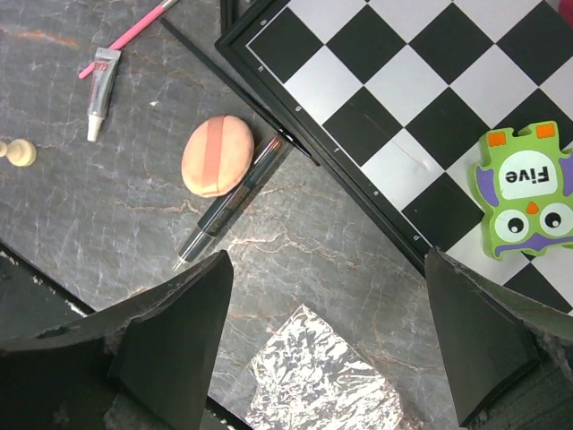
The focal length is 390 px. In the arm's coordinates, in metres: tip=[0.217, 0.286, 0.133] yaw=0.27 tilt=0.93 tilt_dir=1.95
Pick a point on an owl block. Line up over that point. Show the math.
Owl block: pixel (525, 178)
Going straight down, the gripper lands at: (353, 246)
Offset right in the picture ≈ 0.095 m
Offset up in the picture ≈ 0.039 m
Picture right, in the arm's axes = (cos(yaw), sin(yaw)) = (cos(0.27), sin(0.27)) = (0.964, 0.267)
Picture up, in the arm's axes = (-sin(yaw), cos(yaw)) = (-0.267, 0.964)
Move = offset right · picture right + offset up · picture up = 0.095 · (0.964, 0.267) + 0.039 · (-0.267, 0.964) = (0.081, 0.063) m
Goal = tip + move = (0.217, 0.286) + (0.081, 0.063) = (0.298, 0.349) m
Length of the move = √(0.081² + 0.063²) = 0.103 m
Already lined up (within 0.02 m)? 0.103 ≥ 0.02, so no
